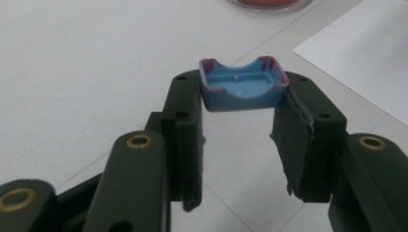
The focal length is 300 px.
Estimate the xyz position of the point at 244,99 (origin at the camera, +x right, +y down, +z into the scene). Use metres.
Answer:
(0.011, -0.004, 0.079)

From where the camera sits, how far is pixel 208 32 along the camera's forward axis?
222mm

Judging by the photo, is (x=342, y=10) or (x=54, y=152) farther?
(x=342, y=10)

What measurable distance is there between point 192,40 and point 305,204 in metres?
0.135

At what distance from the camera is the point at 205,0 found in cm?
24.6

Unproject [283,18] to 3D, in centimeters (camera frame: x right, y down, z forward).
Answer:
(6.0, -7.2, 22.5)

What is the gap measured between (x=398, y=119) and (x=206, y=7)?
158 mm

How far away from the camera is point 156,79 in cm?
19.7

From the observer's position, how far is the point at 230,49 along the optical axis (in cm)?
20.9

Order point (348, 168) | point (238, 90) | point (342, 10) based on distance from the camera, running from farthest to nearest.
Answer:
point (342, 10) > point (238, 90) > point (348, 168)

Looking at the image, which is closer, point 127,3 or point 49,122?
point 49,122

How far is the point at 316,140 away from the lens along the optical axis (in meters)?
0.064

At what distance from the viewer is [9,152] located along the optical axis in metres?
0.170

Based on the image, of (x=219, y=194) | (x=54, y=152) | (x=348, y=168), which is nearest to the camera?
(x=348, y=168)

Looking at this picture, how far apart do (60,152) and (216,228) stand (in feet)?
0.312

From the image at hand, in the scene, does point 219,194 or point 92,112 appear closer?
point 219,194

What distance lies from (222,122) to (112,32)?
0.117 meters

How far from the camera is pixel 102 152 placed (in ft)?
0.545

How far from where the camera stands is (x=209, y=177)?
6.01 inches

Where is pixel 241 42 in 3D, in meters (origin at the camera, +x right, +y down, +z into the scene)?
(0.027, -0.051, 0.213)

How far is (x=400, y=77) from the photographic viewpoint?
0.182m

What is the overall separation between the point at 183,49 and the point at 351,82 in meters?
0.113

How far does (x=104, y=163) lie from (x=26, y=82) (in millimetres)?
89
